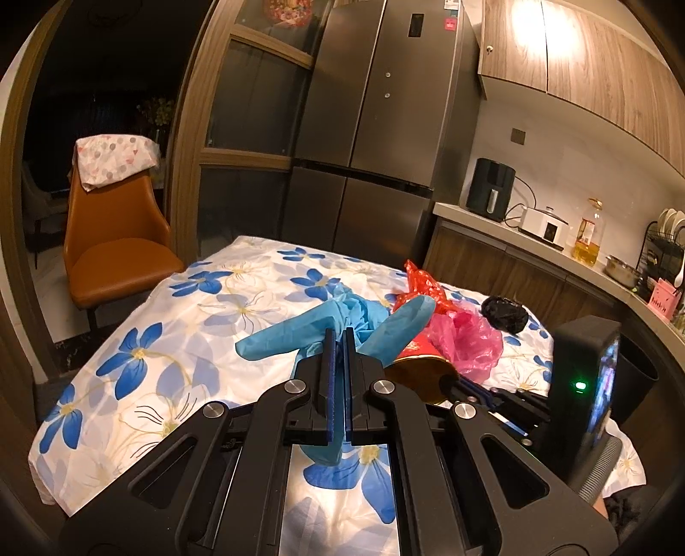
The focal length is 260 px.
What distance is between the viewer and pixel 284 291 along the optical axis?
0.373 m

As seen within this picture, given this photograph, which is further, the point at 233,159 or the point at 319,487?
the point at 233,159

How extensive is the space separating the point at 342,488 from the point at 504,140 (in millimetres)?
1682

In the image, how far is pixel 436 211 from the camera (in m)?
0.983

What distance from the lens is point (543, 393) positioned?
25.2 centimetres

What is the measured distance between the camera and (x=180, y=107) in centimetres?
70.8

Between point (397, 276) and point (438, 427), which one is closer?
point (438, 427)

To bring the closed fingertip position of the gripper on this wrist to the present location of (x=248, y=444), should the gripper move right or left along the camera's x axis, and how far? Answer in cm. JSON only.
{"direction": "left", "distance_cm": 2.2}

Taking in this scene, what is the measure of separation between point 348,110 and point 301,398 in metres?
1.165

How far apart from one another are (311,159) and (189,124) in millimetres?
588

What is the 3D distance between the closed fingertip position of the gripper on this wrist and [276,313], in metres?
0.201

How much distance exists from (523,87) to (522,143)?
1.306 feet

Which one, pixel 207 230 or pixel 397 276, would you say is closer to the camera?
pixel 397 276

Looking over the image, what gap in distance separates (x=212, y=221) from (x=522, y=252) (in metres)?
1.315

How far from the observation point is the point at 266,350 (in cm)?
12.2

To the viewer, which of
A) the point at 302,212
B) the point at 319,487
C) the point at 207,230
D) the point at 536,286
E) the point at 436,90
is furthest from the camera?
the point at 302,212

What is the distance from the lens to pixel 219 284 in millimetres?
342

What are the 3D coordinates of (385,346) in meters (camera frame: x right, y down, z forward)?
(0.020, 0.033, 0.112)

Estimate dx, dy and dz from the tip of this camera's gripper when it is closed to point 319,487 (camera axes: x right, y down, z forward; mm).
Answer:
(-13, 111, 0)

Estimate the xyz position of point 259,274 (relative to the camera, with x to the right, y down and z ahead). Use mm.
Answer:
(-128, 4, 402)

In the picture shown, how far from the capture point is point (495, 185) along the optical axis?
1.076 meters

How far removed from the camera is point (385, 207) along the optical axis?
990 mm

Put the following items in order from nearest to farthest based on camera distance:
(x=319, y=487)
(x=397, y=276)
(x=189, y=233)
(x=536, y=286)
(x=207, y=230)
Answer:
(x=319, y=487)
(x=397, y=276)
(x=536, y=286)
(x=189, y=233)
(x=207, y=230)

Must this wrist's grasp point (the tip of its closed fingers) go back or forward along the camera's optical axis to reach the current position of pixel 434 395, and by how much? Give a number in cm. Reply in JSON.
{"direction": "forward", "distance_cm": 7.6}

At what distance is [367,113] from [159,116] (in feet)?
6.505

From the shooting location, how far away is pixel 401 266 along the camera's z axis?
1.015m

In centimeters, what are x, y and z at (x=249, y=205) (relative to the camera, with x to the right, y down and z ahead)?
(-44.7, -32.8, 121.0)
